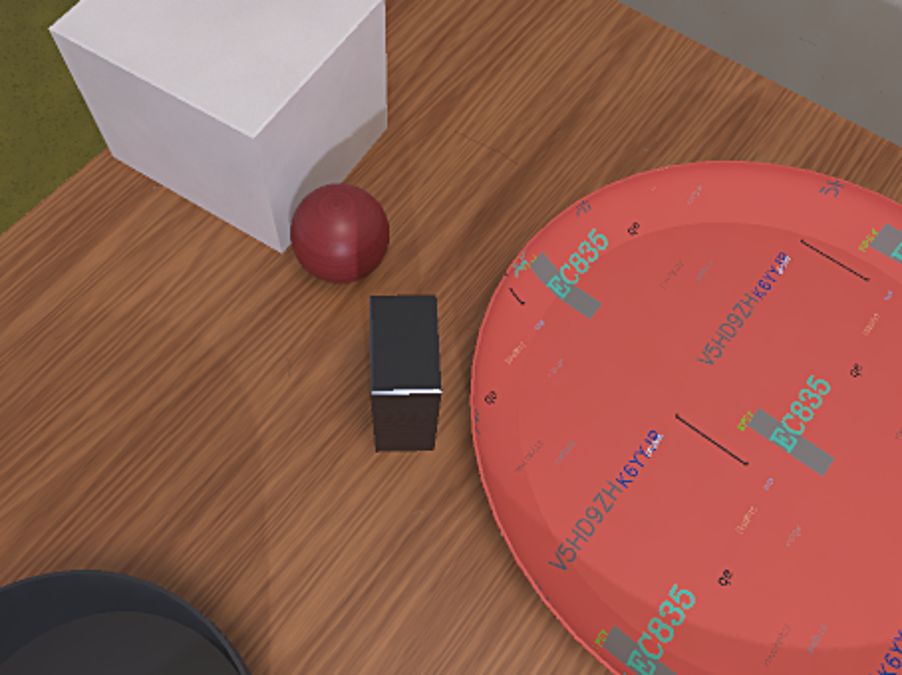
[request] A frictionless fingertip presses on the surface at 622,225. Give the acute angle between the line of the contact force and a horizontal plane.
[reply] 64 deg
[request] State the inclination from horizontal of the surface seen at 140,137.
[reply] 90 deg
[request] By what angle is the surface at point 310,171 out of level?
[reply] 90 deg
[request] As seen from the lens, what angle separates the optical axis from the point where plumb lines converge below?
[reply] 26 deg
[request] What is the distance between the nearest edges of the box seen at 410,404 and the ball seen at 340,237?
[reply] 1.3 inches
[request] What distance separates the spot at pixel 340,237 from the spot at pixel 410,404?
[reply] 3.1 inches
